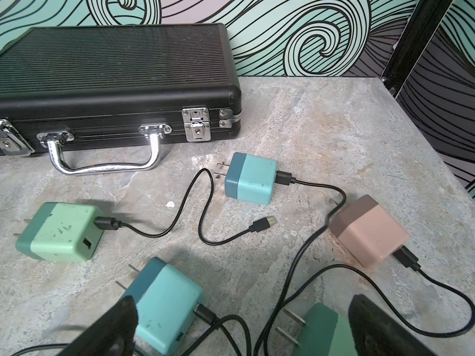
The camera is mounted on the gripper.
| the beige adapter approach depth from the fingertips (inches) | 3.2 |
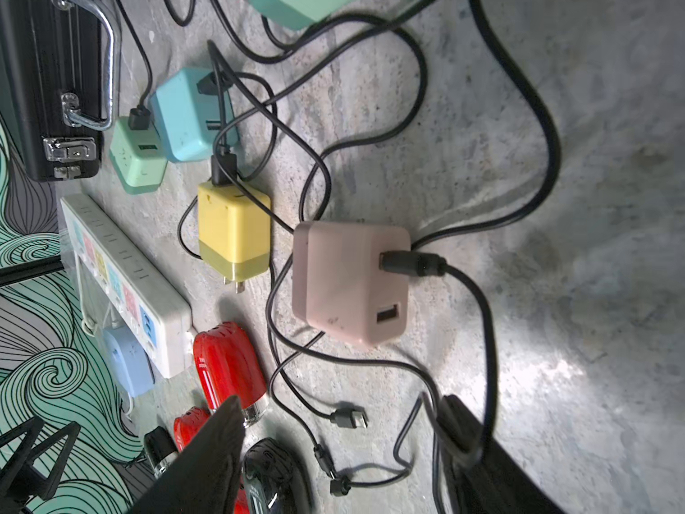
| the red shaver at column 226, row 360 approach depth from the fingertips (inches) | 3.6 |
